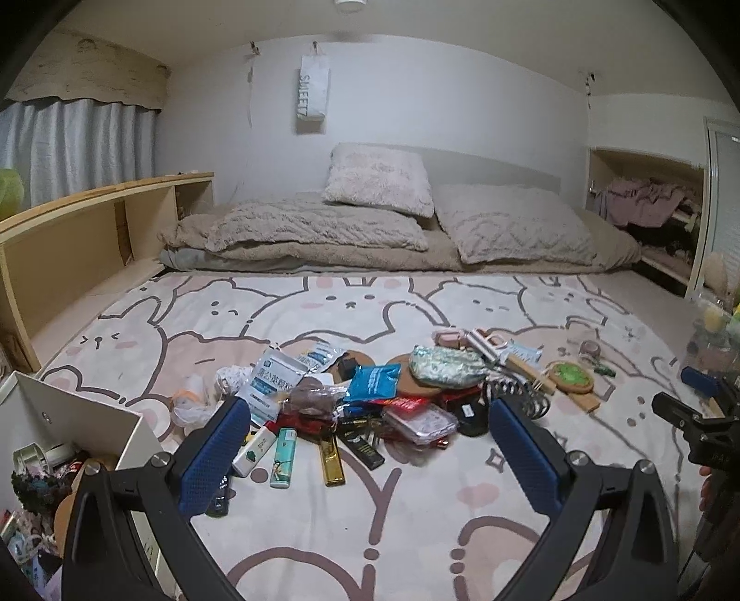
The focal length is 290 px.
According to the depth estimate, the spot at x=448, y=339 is 45 centimetres from the camera.
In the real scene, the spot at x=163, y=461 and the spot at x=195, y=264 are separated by 83 centimetres, point to point.
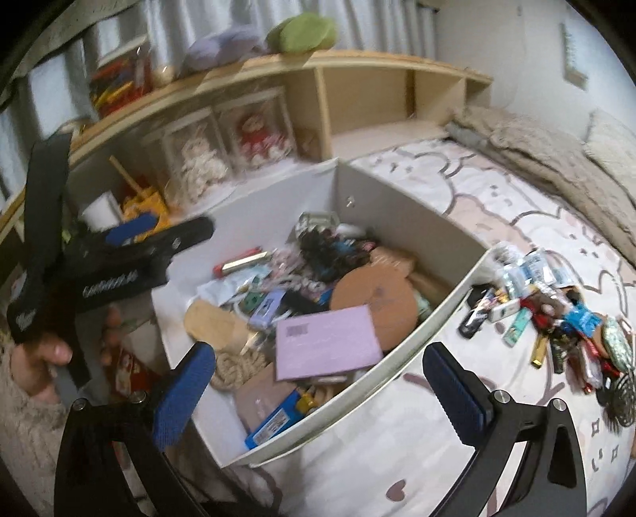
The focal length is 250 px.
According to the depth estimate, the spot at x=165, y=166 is 41 centimetres from the camera.
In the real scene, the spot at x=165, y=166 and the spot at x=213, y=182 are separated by 12 centimetres, point to point.
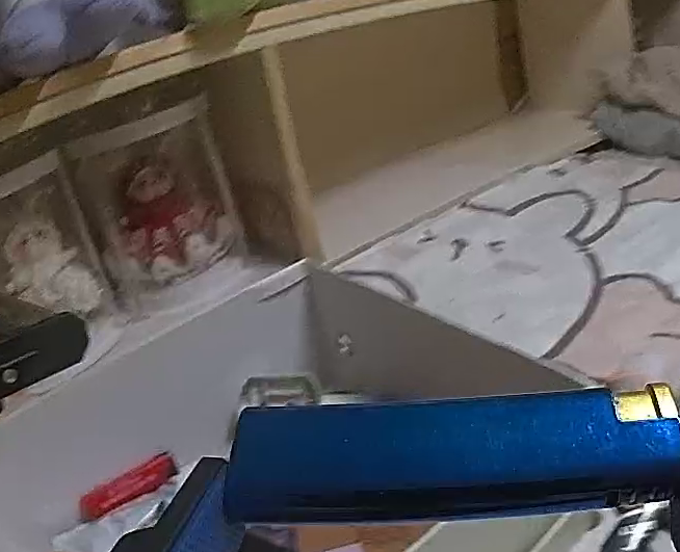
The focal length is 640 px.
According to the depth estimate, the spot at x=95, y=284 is 66 centimetres from the camera.
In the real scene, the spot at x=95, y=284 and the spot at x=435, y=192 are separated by 45 centimetres, point to point.
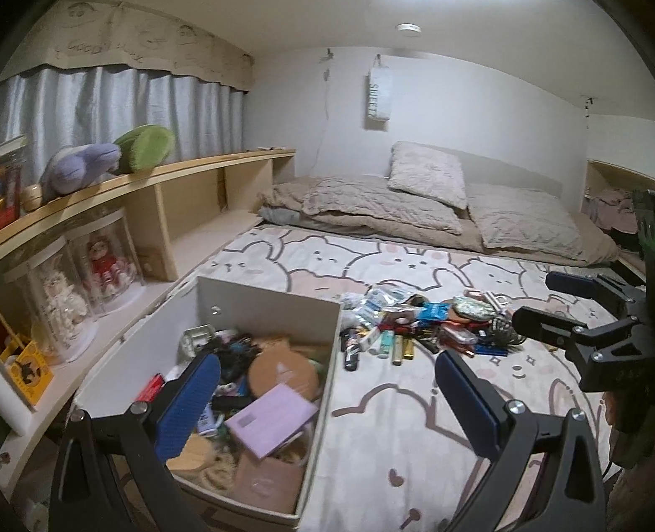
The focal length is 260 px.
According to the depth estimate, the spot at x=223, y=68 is 92 centimetres from the camera.
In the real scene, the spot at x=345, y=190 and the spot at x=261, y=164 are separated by 40 centimetres, point to point.
